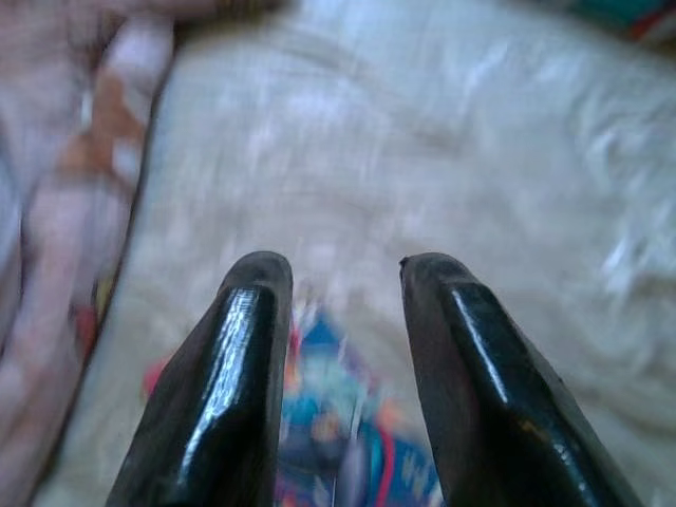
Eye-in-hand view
Compared with point column 659, row 323, point column 179, row 47 is farther from the lens by 232 mm.
The camera sees point column 611, row 160 at a depth of 525 mm.
The direct distance between point column 611, row 160 and point column 541, row 261 works out to 212 mm.
The direct distance between point column 654, row 295 and point column 664, row 226 works out to 108 mm.
Of point column 654, row 295 and point column 664, row 226, the one nearer the lens is point column 654, row 295.
